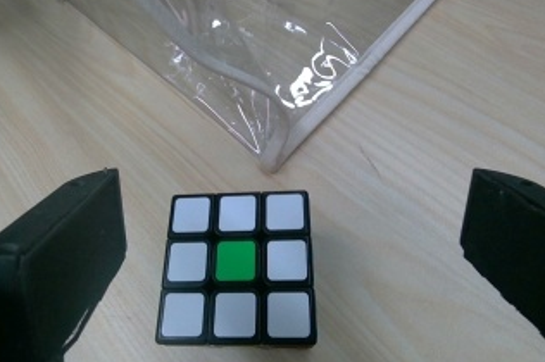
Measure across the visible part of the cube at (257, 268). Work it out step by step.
True size ≈ 5.5 cm
Endpoints: (164, 268), (311, 268)
Apparent size = 311 - 164 = 147 px
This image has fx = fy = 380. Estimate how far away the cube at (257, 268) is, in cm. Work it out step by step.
Distance = focal length · true size / apparent size = 380 · 5.5 / 147 = 14.2 cm
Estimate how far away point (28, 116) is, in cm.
25.8
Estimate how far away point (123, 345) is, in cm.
18.3
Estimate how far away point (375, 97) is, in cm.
23.6
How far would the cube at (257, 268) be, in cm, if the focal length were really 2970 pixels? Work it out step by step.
Distance = focal length · true size / apparent size = 2970 · 5.5 / 147 = 111.1 cm
